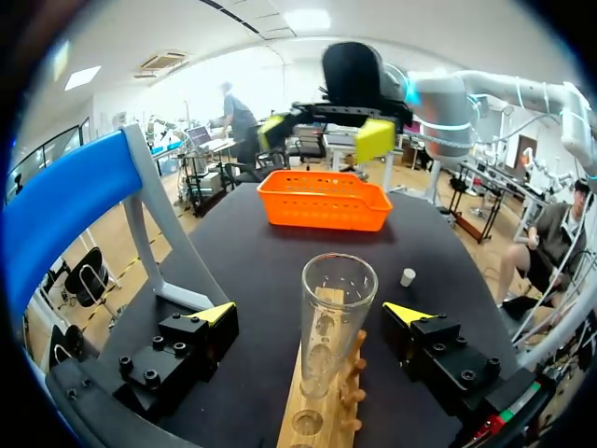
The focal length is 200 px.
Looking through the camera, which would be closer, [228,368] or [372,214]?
[228,368]

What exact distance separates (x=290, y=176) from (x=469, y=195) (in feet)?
13.73

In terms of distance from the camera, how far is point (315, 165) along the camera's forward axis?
3.27 metres

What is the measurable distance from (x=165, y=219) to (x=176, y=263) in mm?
232

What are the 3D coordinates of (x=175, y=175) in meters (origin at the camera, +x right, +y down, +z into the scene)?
(-2.956, -1.313, 3.583)

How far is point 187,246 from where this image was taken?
0.19 meters

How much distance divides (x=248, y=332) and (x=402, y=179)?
11.638ft

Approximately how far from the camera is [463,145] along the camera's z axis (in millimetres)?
242

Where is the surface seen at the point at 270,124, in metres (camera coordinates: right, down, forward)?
(-0.035, -0.103, 0.164)

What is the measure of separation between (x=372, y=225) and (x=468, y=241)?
2.08 metres

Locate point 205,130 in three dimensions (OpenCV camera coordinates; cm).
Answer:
(-117.4, -118.9, 183.2)

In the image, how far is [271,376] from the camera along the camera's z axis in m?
0.19

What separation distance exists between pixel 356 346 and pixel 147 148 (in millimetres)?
289

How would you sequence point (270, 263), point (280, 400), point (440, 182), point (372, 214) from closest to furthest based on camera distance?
1. point (280, 400)
2. point (270, 263)
3. point (372, 214)
4. point (440, 182)

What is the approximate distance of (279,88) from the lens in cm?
397.5

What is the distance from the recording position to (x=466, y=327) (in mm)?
220

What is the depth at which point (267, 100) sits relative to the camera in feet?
13.70

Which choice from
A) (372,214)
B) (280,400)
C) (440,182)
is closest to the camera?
(280,400)

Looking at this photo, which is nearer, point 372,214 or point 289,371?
point 289,371

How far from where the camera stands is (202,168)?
243.8 cm

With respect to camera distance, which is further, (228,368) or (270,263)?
(270,263)

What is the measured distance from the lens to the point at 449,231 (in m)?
0.45

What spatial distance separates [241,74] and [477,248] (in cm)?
610.6
